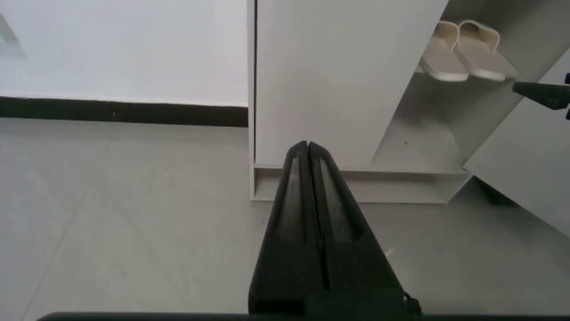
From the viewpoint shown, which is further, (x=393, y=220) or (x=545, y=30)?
(x=393, y=220)

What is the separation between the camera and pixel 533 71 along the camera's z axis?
1.228ft

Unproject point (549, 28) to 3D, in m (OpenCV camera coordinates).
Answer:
(0.331, -0.166, 0.360)

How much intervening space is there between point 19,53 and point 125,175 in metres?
0.275

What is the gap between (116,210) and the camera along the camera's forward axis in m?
0.508

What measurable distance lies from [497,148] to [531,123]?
0.194ft

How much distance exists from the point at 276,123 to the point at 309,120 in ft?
0.145

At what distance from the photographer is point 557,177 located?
401 mm

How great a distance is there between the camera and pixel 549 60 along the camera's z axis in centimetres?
35.4

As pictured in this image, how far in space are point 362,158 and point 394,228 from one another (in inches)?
7.01

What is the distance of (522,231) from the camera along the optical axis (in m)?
0.567

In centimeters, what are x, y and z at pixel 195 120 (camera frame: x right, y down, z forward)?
(-18.5, -8.7, 61.8)

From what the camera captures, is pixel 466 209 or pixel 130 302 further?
pixel 466 209

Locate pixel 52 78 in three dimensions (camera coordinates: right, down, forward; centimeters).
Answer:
(-43.7, -15.6, 54.8)

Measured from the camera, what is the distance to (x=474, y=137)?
47.7 cm

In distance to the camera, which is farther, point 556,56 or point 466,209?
point 466,209

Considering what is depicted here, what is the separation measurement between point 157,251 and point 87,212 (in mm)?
149

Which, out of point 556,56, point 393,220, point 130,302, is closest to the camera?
point 556,56

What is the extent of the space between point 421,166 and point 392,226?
0.417 ft

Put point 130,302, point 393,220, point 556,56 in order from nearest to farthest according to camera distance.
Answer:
point 556,56 → point 130,302 → point 393,220

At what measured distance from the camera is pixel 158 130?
612mm

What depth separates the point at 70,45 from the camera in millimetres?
504

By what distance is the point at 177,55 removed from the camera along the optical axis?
0.522 metres
